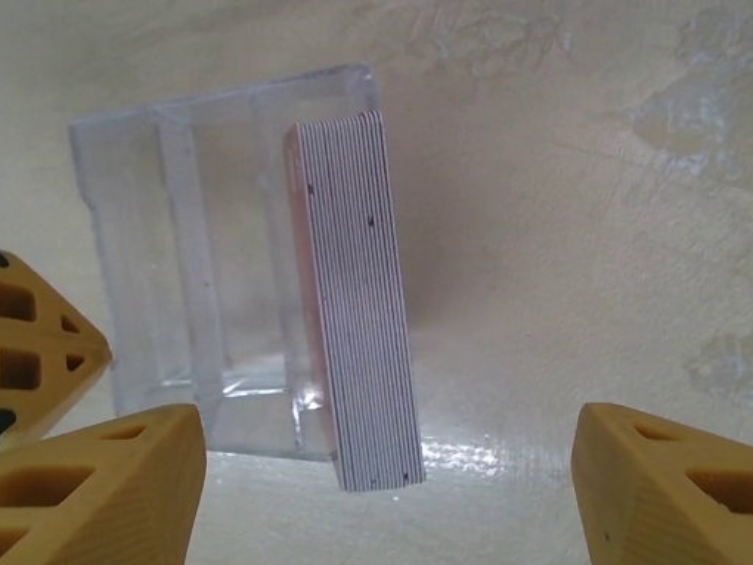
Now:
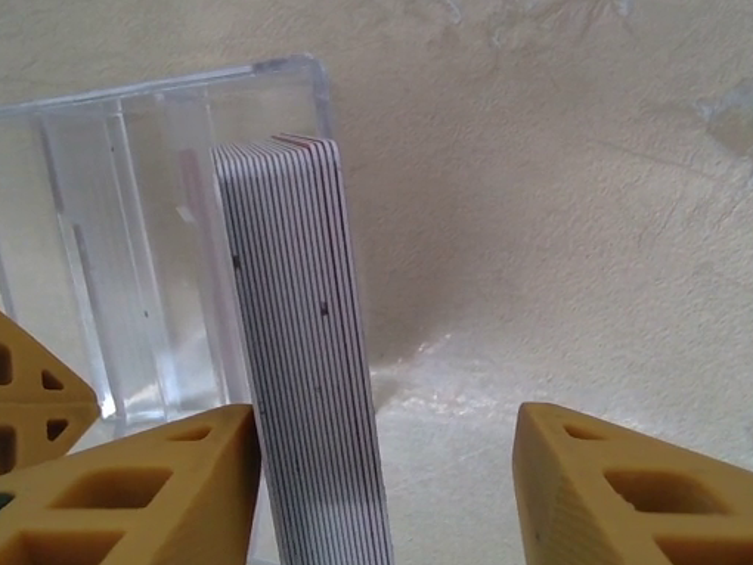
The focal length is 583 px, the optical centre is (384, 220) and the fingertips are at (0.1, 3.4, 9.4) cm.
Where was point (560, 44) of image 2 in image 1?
[522, 72]
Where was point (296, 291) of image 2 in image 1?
[351, 209]
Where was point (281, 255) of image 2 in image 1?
[342, 185]
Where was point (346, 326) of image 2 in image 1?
[385, 233]
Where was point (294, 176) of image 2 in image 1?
[353, 133]
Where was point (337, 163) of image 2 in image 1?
[381, 126]
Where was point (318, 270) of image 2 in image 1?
[367, 196]
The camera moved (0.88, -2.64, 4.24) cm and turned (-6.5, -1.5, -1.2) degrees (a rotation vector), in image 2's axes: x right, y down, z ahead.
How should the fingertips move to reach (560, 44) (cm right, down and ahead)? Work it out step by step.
In image 1: (522, 72)
Lens distortion: small
Without the rotation = (522, 72) rotated by (6.5, 1.5, 1.2) degrees = (547, 1)
Disparity in y = 1 − 44 = -43 px
Pixels from centre = 1 − 220 = -219 px
Depth = (focal length × move down − pixels from centre × move ahead) / disparity = (583 × (-2.64) − (-219) × 4.24) / (-43) = (-1539.12 − (-928.56)) / (-43) = -610.56 / (-43) = 14.2 cm
Right of the camera = (x − centre x) × depth / focal length = (560 − 384) × 14.2 / 583 = 4.3 cm
Down from the camera = (y − centre y) × depth / focal length = (44 − 220) × 14.2 / 583 = -4.3 cm
Offset = (right, down, depth) − fingertips = (4.3, -4.3, 14.2) − (0.1, 3.4, 9.4) = (4.2, -7.7, 4.8) cm
Between the fingers? no
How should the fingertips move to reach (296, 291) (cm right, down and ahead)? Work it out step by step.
In image 1: (351, 209)
Lens distortion: small
Without the rotation = (351, 209) rotated by (6.5, 1.5, 1.2) degrees = (367, 142)
Disparity in y = 142 − 291 = -149 px
Pixels from centre = 142 − 220 = -78 px
Depth = (focal length × move down − pixels from centre × move ahead) / disparity = (583 × (-2.64) − (-78) × 4.24) / (-149) = (-1539.12 − (-330.72)) / (-149) = -1208.4 / (-149) = 8.1 cm
Right of the camera = (x − centre x) × depth / focal length = (296 − 384) × 8.1 / 583 = -1.2 cm
Down from the camera = (y − centre y) × depth / focal length = (291 − 220) × 8.1 / 583 = 1.0 cm
Offset = (right, down, depth) − fingertips = (-1.2, 1.0, 8.1) − (0.1, 3.4, 9.4) = (-1.3, -2.4, -1.3) cm
Between the fingers? no
